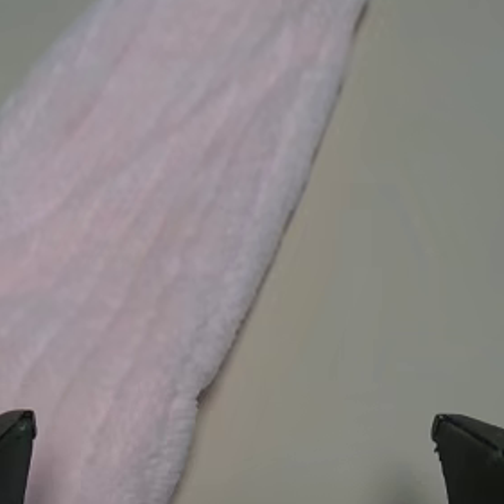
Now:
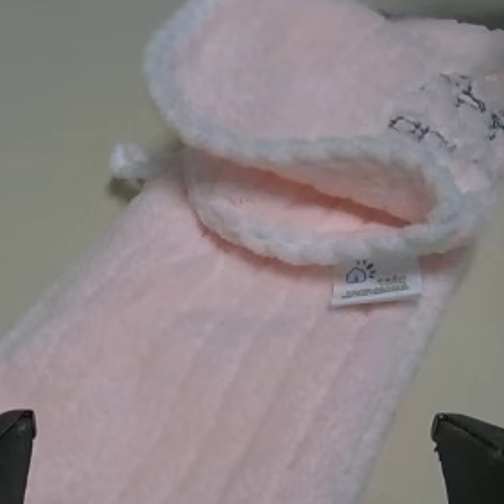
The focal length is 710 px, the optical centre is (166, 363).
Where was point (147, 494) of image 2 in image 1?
out of view
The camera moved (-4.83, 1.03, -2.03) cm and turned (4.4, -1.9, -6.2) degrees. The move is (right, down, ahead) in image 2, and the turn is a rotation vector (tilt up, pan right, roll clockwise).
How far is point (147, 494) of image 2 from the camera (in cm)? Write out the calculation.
In image 1: out of view, so can't triangulate
Estimated depth ≈ 19.3 cm
